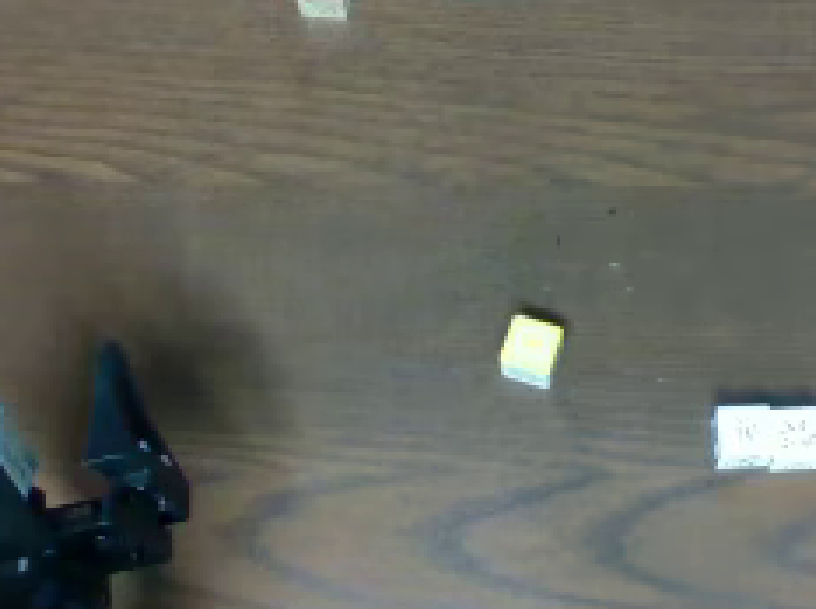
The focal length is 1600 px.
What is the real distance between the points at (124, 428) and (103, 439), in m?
0.01
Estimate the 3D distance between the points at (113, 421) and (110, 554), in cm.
6.4
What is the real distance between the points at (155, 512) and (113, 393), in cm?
6.2
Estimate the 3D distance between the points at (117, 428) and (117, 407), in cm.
1.3
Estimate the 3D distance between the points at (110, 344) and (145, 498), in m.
0.07
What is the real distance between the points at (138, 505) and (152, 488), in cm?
2.4
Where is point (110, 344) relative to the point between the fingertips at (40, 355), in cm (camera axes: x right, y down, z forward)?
3.7, -0.6, -1.5
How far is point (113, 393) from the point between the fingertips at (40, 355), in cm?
6.2
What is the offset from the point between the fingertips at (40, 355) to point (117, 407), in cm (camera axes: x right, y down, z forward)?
4.9, 2.1, -4.7
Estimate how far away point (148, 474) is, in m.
0.70
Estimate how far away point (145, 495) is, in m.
0.71
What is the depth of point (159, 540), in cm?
72.2
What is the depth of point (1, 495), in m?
0.69
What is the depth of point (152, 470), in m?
0.71
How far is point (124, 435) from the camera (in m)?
0.69
